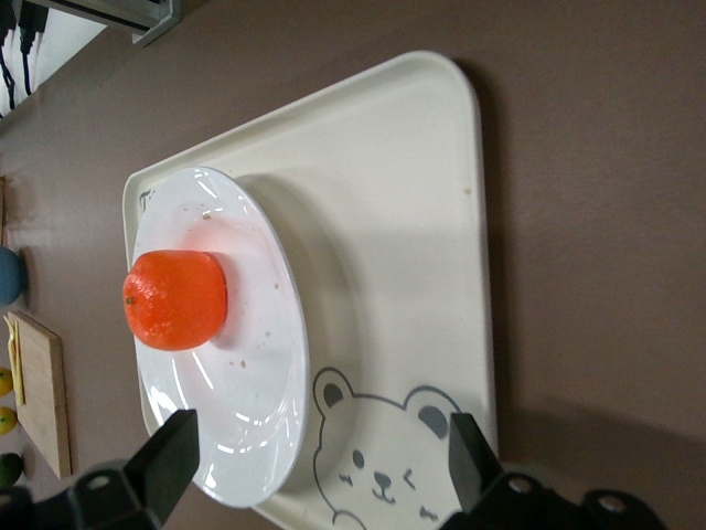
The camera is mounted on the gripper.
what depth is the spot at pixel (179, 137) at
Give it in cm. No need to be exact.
Maybe 37 cm.

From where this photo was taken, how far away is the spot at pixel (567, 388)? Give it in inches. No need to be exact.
Maybe 7 in.

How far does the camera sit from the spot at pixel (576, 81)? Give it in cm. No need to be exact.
Estimated at 16 cm.

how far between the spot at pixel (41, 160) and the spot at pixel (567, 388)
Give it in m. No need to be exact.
It comes to 0.81 m.

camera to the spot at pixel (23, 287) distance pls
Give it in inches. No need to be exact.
It's about 33 in away.

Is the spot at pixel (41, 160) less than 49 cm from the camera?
No

